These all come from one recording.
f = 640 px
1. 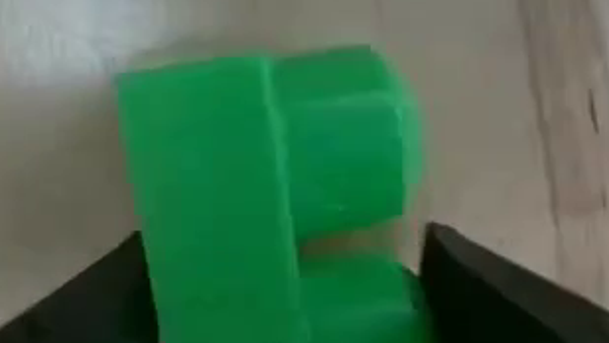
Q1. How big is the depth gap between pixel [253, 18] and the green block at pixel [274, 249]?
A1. That's about 2.4 cm.

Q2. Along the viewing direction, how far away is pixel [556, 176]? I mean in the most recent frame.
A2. 12.0 cm.

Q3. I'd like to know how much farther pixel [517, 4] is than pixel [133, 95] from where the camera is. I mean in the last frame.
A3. About 3.5 cm.

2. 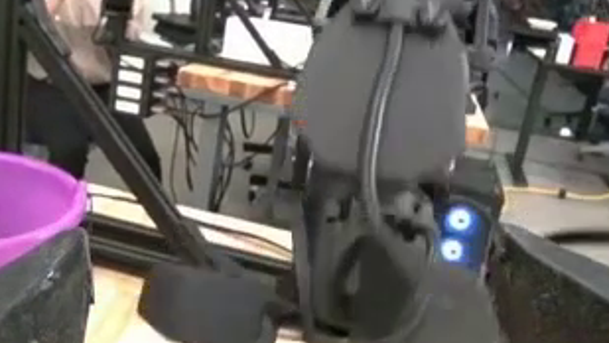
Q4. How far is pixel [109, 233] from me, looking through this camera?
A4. 64.7 cm from the camera.

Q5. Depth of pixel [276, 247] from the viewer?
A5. I'd estimate 69.9 cm.

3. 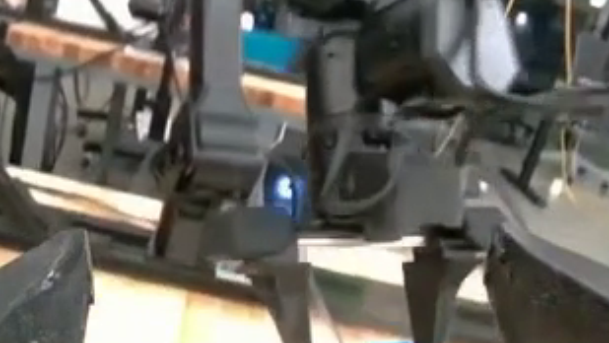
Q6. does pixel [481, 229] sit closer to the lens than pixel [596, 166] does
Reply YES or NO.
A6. YES

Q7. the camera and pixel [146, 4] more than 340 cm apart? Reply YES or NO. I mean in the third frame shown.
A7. NO

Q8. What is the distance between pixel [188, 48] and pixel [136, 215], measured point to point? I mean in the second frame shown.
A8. ~114.5 cm

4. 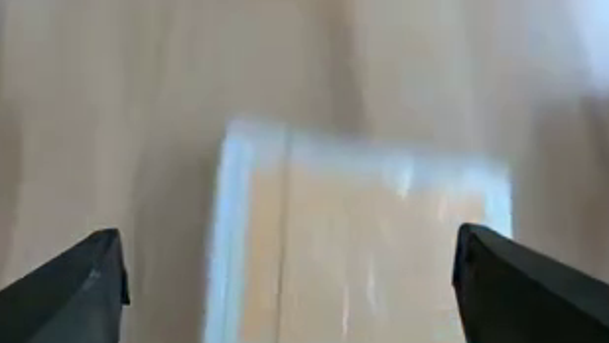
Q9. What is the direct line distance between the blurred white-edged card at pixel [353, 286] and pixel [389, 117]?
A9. Around 6.7 cm.

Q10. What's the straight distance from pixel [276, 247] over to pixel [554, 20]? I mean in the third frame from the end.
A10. approx 386.4 cm

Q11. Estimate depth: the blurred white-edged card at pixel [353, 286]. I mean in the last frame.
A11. 18.1 cm or so.

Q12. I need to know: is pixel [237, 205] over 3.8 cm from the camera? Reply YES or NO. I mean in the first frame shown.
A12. YES

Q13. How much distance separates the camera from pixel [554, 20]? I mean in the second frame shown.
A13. Looks like 408.2 cm.

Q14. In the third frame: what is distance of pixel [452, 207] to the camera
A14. About 35.3 cm.

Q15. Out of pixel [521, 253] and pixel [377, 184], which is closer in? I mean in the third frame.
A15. Pixel [521, 253] is closer.

